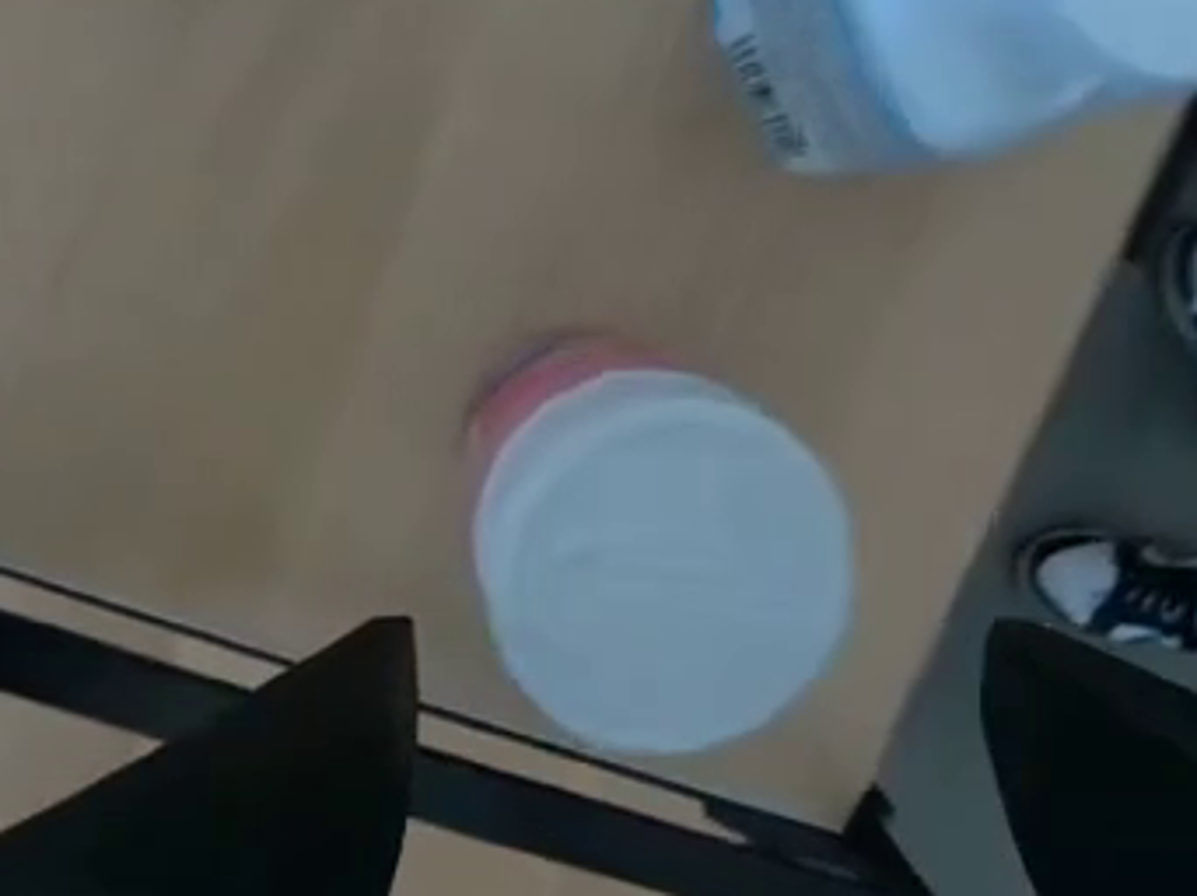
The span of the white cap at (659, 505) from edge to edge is 3.9 centimetres.
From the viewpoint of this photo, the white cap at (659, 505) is 11.5 centimetres away.
